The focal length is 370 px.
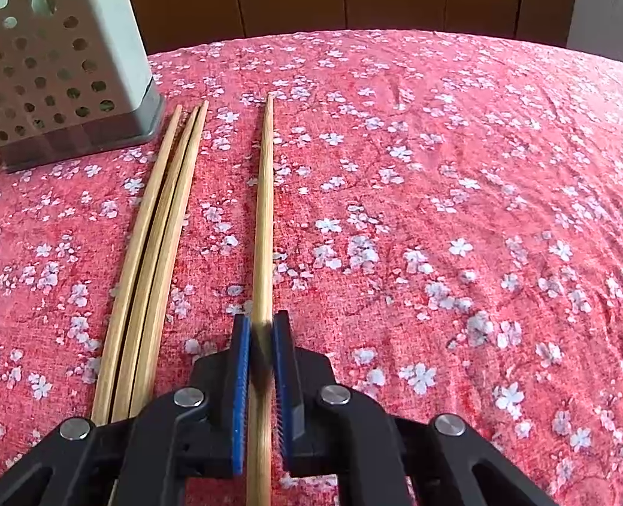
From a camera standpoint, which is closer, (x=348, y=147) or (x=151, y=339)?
(x=151, y=339)

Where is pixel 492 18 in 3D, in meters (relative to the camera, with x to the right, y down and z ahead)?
(0.799, -0.950, 1.186)

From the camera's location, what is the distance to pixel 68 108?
0.174m

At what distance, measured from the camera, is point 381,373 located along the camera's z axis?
122 millimetres

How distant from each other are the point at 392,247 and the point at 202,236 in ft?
0.270

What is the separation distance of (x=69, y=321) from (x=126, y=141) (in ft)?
0.399

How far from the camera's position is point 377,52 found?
266 mm

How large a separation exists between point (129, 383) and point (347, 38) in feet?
1.002

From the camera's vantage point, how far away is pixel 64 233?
0.162m

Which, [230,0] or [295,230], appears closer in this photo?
[295,230]

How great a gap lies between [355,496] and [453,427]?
2.8 centimetres

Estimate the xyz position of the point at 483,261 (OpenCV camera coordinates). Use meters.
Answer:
(0.074, 0.004, 0.147)

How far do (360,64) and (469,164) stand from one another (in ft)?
0.410

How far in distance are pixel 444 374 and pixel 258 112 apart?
0.593 feet

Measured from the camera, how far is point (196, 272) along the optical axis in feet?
0.485

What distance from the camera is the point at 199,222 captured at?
0.164 m

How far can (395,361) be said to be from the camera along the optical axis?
124 mm

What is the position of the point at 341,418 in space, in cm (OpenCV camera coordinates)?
(0.7, 3.5, 7.4)

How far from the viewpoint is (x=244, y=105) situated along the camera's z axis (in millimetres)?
222

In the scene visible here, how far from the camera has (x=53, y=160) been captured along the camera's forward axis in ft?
0.656

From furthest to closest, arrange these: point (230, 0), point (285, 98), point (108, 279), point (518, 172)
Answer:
point (230, 0) > point (285, 98) > point (518, 172) > point (108, 279)

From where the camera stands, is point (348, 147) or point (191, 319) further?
point (348, 147)

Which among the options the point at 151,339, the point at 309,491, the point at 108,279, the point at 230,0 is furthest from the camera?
the point at 230,0
